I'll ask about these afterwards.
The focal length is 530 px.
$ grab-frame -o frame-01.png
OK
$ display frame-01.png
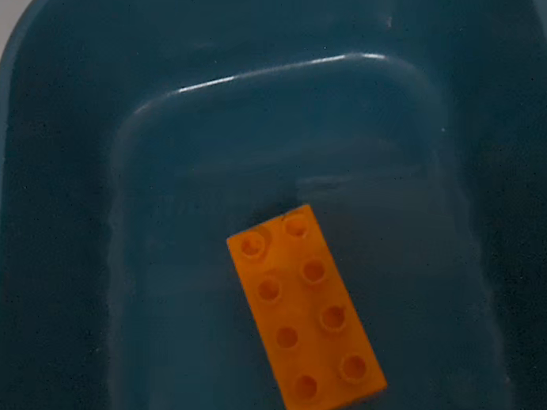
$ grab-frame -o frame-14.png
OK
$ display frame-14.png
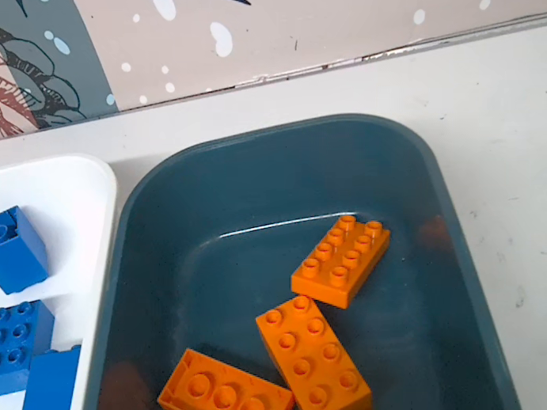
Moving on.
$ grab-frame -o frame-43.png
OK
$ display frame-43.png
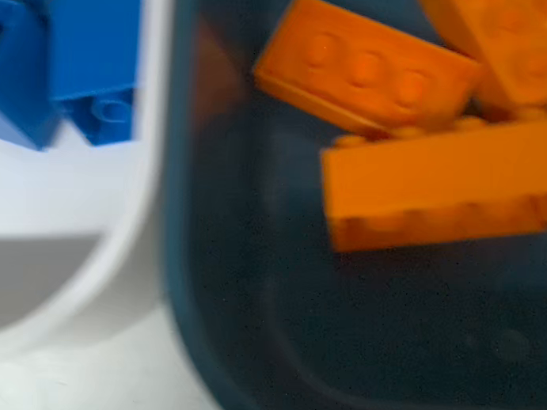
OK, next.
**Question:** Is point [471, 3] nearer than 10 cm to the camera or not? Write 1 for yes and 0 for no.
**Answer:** 0

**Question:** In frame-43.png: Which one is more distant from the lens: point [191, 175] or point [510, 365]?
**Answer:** point [510, 365]

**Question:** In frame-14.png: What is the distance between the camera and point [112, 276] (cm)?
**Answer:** 25.7 cm

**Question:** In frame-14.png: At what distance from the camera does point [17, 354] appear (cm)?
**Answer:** 28.4 cm

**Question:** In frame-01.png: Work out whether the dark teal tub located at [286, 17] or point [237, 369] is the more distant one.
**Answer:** the dark teal tub located at [286, 17]

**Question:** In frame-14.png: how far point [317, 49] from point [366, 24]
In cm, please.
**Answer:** 4.3 cm

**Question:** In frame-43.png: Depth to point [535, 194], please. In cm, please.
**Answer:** 14.4 cm

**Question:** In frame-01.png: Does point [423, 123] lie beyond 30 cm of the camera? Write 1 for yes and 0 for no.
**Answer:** 0

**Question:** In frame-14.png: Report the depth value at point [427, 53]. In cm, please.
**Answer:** 44.0 cm

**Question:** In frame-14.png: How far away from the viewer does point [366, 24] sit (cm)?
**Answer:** 47.5 cm

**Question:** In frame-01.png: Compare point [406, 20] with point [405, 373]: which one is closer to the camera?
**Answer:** point [405, 373]

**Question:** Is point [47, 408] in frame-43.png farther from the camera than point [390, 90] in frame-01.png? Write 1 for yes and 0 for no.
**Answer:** 0

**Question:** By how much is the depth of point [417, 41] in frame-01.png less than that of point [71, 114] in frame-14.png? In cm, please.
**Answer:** 30.6 cm

